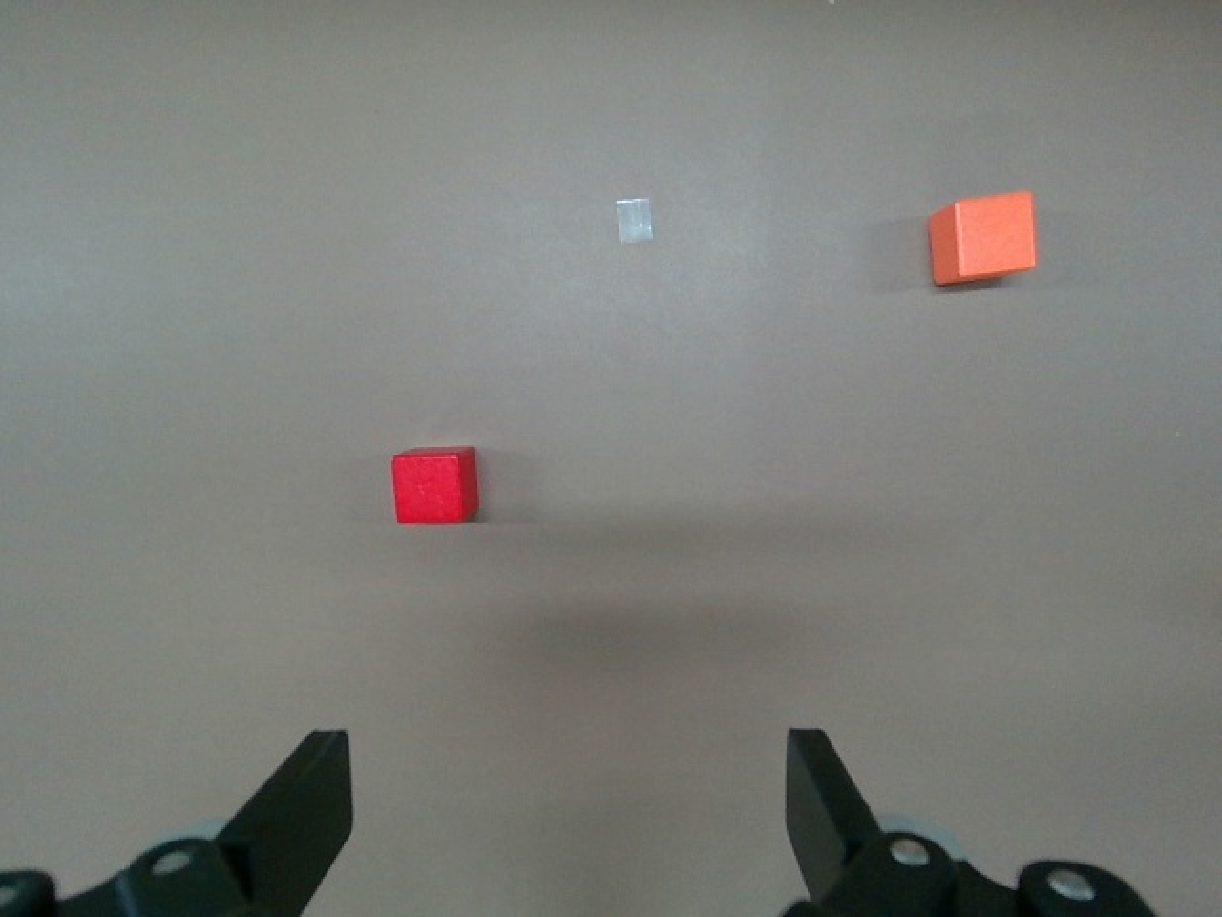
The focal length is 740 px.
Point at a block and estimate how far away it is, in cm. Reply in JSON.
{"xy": [982, 237], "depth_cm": 48.5}
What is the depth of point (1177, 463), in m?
0.534
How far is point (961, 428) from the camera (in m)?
0.540
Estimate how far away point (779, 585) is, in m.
0.562
